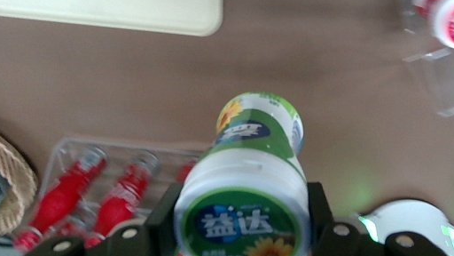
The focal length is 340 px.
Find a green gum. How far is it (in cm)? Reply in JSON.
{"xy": [244, 211], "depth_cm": 12.5}
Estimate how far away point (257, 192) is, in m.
0.123
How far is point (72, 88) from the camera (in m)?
0.585
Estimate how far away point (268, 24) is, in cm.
50.1
